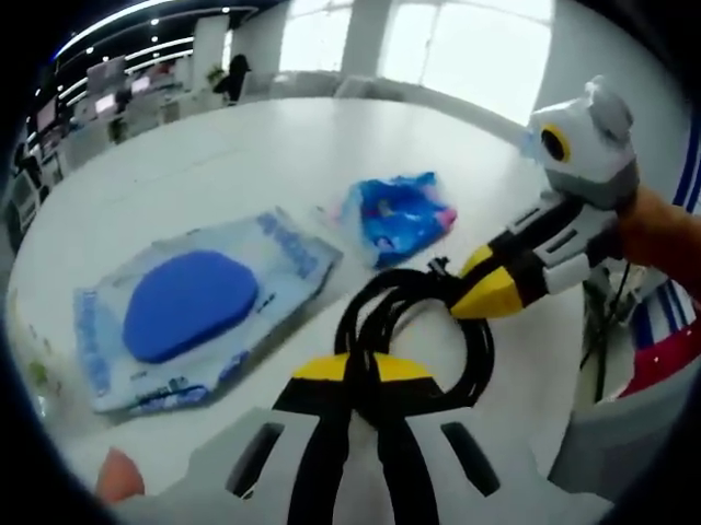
**Question:** Next: pixel [282, 159] or pixel [348, 255], which is closer to the camera?
**Answer:** pixel [348, 255]

**Question:** What's the range from the camera to pixel [162, 271] (cm)?
**Answer:** 12.8 cm

**Question:** checking depth order, pixel [369, 158] or pixel [491, 336] nearer the camera?
**Answer:** pixel [491, 336]

**Question:** Camera distance of pixel [273, 266] (cm)?
**Answer:** 16.1 cm

**Question:** Where along the depth axis is pixel [377, 135], counting from the camera (cm)?
**Answer:** 49.7 cm

**Question:** Based on this photo, what's the distance between pixel [369, 158] and pixel [348, 255] (cm)?
**Answer:** 24.1 cm

**Question:** How far is pixel [273, 266] to pixel [377, 135] (cm)?
**Answer:** 45.9 cm

